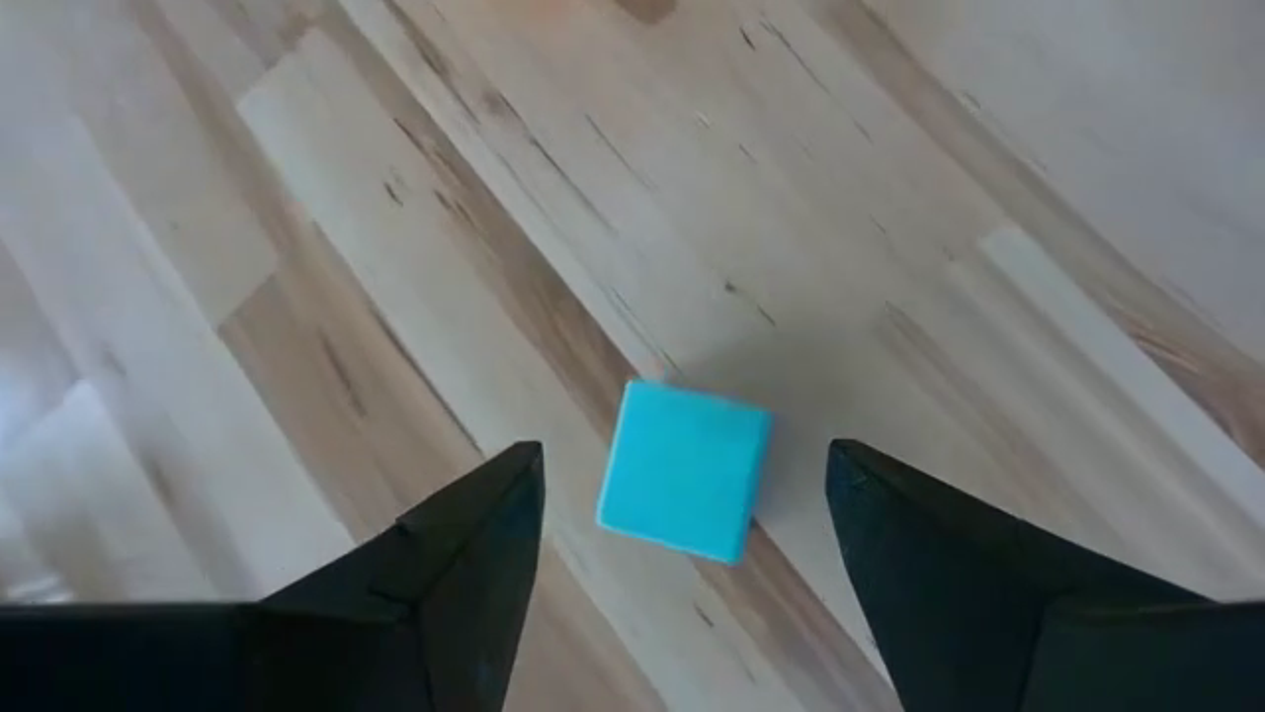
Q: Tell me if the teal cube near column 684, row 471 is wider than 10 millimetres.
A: Yep.
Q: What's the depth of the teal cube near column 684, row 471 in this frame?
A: ~0.126 metres.
